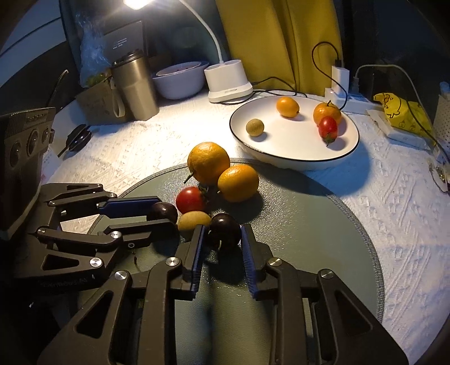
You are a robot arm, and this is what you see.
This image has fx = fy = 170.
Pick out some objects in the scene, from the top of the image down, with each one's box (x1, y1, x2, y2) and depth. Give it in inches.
1. white desk lamp: [123, 0, 253, 103], 13.6 in
2. stainless steel tumbler: [112, 50, 159, 121], 10.5 in
3. white plate: [156, 61, 202, 76], 15.8 in
4. white bowl: [153, 62, 209, 100], 13.4 in
5. white power strip: [325, 88, 383, 115], 9.2 in
6. white plate: [230, 96, 359, 171], 8.0 in
7. red cherry tomato: [318, 116, 338, 146], 7.0 in
8. round green placemat: [89, 159, 384, 365], 5.3 in
9. red cherry tomato: [176, 187, 206, 214], 5.8 in

